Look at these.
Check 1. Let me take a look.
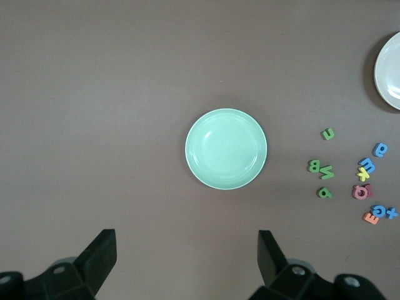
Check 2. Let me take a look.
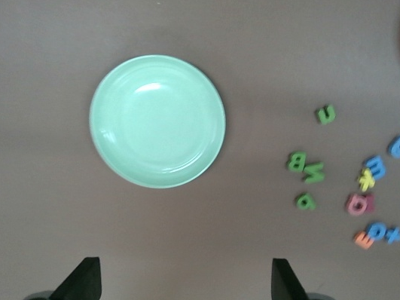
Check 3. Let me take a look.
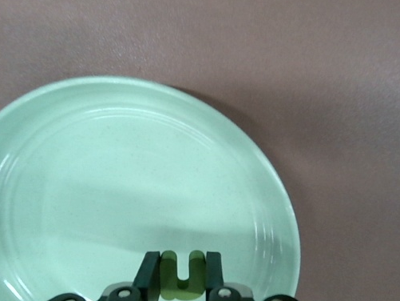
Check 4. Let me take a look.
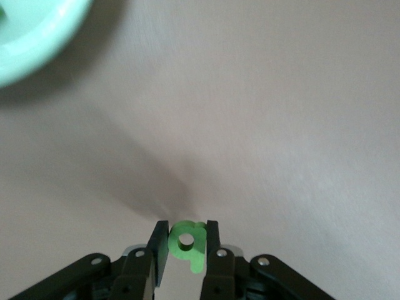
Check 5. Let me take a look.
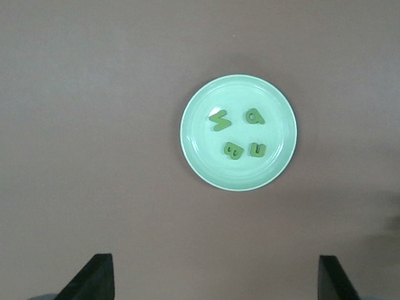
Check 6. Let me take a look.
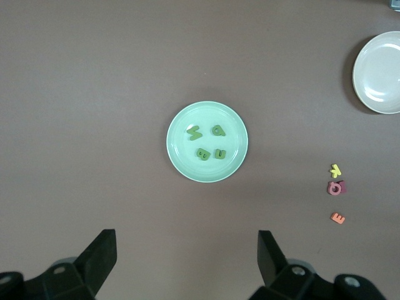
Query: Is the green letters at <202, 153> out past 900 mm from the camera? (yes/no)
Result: no
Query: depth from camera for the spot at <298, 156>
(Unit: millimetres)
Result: 634 mm
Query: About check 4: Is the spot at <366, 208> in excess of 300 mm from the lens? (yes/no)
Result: no
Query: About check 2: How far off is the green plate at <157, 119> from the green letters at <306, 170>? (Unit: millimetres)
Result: 256 mm
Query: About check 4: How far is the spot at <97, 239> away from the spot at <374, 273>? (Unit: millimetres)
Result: 226 mm
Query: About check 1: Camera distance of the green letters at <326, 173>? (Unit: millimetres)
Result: 613 mm
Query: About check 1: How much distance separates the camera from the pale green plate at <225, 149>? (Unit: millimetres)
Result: 613 mm
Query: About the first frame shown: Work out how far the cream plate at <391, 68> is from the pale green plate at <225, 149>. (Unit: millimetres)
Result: 447 mm
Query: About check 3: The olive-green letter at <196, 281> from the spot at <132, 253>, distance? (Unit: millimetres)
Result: 61 mm
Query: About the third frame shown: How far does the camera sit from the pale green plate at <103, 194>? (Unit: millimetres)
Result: 186 mm
